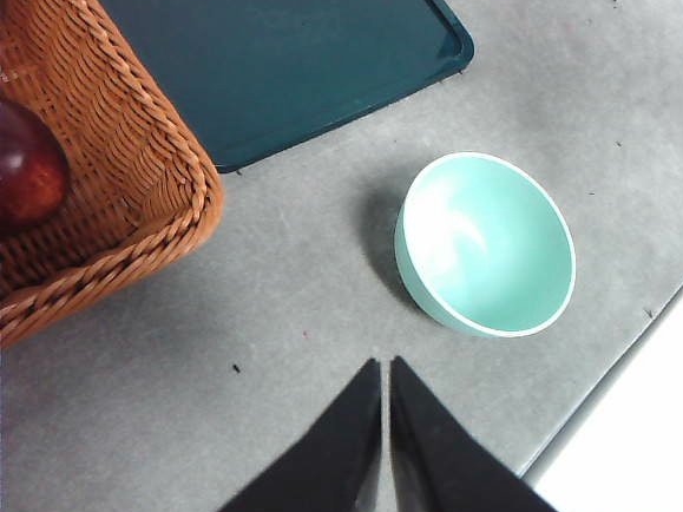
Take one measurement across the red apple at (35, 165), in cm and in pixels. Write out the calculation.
Real span ~ 5.2 cm
Opposite edges: (35, 115), (35, 224)
Span in the image = 224 - 115 = 109 px
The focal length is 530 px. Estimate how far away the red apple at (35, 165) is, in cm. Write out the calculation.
Depth = focal length * real span / span in the image = 530 * 5.2 / 109 = 25.3 cm
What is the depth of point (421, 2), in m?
0.457
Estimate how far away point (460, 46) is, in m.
0.453
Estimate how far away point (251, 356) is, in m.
0.300
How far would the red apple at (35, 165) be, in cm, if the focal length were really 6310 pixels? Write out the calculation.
Depth = focal length * real span / span in the image = 6310 * 5.2 / 109 = 301.0 cm
